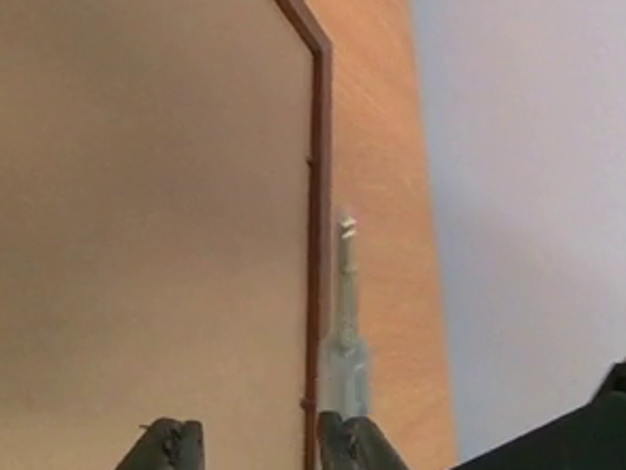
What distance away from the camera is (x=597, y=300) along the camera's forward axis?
0.745m

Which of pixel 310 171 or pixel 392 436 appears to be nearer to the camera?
pixel 310 171

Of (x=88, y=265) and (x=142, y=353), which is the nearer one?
(x=88, y=265)

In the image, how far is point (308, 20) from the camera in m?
0.487

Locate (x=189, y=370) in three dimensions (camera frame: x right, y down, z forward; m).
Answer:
(-0.048, 0.051, 0.321)

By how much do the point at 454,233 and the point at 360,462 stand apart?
722 millimetres

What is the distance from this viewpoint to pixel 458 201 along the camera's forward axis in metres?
0.796

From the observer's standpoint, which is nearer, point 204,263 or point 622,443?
point 622,443

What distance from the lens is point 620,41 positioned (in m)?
0.764

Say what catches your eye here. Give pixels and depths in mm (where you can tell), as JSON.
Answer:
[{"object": "hardboard", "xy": [9, 199], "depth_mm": 237}, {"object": "rod", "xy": [345, 304]}]

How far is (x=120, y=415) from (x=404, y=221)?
427mm

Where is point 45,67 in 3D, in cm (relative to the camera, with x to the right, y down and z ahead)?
(-8.5, -5.4, 25.9)

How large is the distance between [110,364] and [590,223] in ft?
1.882

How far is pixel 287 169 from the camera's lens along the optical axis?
0.441 m

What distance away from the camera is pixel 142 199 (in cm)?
30.4

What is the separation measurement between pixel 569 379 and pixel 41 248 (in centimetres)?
59.4

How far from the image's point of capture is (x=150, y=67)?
321 millimetres

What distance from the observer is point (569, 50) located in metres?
0.779
